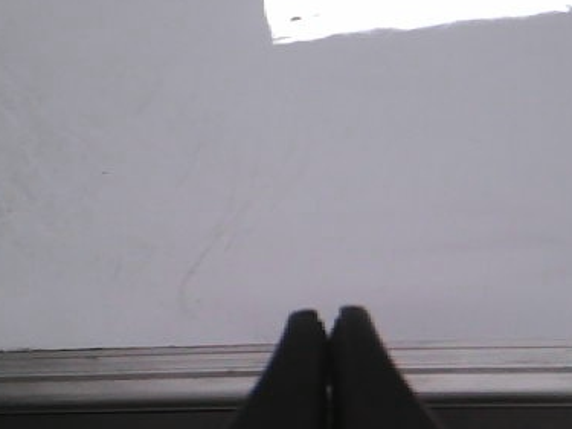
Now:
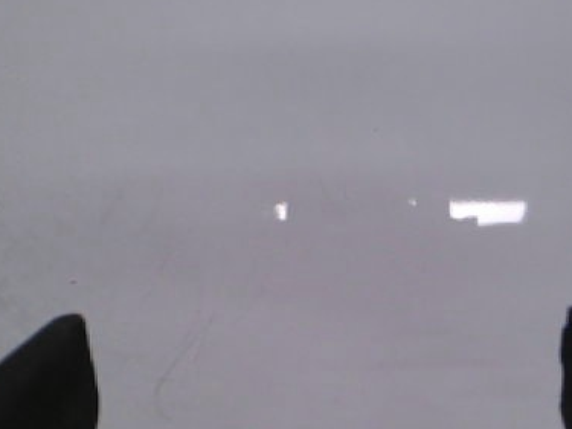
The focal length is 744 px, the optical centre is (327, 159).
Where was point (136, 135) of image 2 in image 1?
[177, 24]
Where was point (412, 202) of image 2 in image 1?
[460, 69]
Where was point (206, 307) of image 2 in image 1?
[240, 191]
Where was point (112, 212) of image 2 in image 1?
[148, 100]
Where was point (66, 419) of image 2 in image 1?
on the gripper
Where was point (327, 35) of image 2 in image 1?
out of view
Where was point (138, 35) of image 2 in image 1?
out of view
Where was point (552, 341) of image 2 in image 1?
out of view
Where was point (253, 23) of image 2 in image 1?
out of view
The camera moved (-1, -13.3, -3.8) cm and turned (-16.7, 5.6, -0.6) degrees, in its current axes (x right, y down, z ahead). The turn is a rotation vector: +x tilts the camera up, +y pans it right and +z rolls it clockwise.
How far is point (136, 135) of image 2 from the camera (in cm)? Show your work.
Same point in image 1: (177, 24)
Lens distortion: small
Corrected for the turn = (177, 24) rotated by (16.7, -5.6, 0.6) degrees = (81, -230)
Disparity in y = -230 − 135 = -365 px
Pixels from centre = -230 − 159 = -389 px
Depth = (focal length × move down − pixels from centre × move ahead) ÷ disparity = (744 × (-13.3) − (-389) × (-3.8)) ÷ (-365) = (-9895.2 − 1478.2) ÷ (-365) = -11373.4 ÷ (-365) = 31.2 cm
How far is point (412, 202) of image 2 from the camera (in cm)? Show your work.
Same point in image 1: (460, 69)
Lens distortion: small
Corrected for the turn = (460, 69) rotated by (16.7, -5.6, 0.6) degrees = (396, -162)
Disparity in y = -162 − 202 = -364 px
Pixels from centre = -162 − 159 = -321 px
Depth = (focal length × move down − pixels from centre × move ahead) ÷ disparity = (744 × (-13.3) − (-321) × (-3.8)) ÷ (-364) = (-9895.2 − 1219.8) ÷ (-364) = -11115 ÷ (-364) = 30.5 cm
